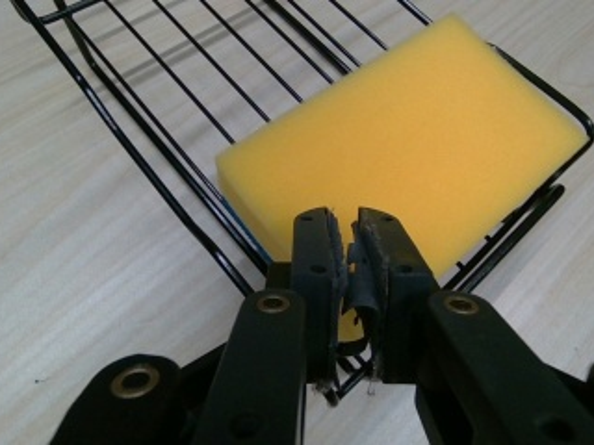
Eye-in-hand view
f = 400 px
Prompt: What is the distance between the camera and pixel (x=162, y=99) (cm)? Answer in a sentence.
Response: Measured from the camera, pixel (x=162, y=99) is 20.8 cm away.

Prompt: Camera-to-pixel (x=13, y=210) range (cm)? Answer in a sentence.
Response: The distance from the camera to pixel (x=13, y=210) is 17.9 cm.

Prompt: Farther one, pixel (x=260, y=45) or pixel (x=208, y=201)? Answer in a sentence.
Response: For pixel (x=260, y=45) versus pixel (x=208, y=201), the deeper object is pixel (x=260, y=45).

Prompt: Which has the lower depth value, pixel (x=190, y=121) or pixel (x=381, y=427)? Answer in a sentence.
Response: Between pixel (x=190, y=121) and pixel (x=381, y=427), the one that comes first in depth is pixel (x=381, y=427).

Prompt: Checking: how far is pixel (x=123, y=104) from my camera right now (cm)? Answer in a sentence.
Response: Pixel (x=123, y=104) lies at roughly 20.2 cm from the camera.

